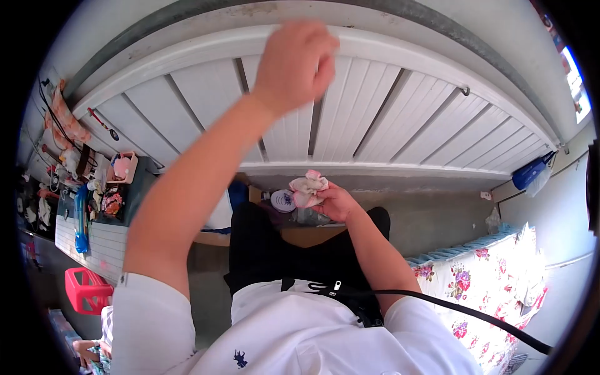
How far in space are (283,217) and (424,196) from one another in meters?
0.95

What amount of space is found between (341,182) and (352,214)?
53.5 cm

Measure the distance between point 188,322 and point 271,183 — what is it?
0.93 metres

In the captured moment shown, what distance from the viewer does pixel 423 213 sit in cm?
118.7

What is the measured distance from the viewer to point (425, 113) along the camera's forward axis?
1.348ft

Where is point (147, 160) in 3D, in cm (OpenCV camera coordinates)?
(-61.8, -10.3, 53.4)

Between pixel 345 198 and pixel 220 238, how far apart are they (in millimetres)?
676

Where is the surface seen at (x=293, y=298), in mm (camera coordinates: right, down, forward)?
(-27, 194, 294)

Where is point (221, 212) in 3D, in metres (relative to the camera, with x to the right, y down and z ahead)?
(-0.422, 0.120, 0.850)

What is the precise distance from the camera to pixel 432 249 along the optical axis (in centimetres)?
125.0

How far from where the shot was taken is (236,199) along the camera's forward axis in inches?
35.21

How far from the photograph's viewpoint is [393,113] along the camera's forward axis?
0.43 m

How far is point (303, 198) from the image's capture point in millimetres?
553

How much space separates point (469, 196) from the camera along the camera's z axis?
1160 mm

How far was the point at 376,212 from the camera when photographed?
2.299 ft

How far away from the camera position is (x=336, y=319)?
26.3 centimetres
